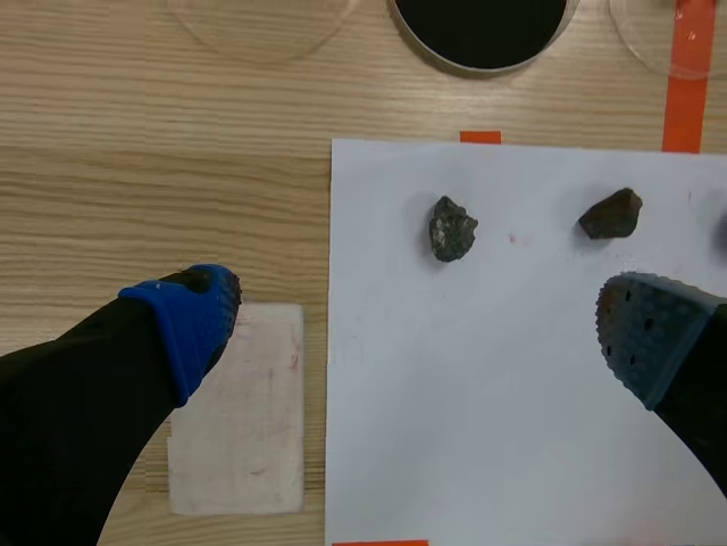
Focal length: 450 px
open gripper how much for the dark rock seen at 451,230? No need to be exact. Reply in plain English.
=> I'd say 22mm.
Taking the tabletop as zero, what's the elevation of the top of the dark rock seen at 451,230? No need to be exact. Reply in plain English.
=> It reaches 19mm.
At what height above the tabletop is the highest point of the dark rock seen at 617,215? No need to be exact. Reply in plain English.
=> Its top is 18mm up.
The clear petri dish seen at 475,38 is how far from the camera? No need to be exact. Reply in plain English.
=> 203mm.
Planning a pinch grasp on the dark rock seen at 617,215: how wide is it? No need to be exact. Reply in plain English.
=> 20mm or so.
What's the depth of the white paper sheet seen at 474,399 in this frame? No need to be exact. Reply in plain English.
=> Estimated at 227mm.
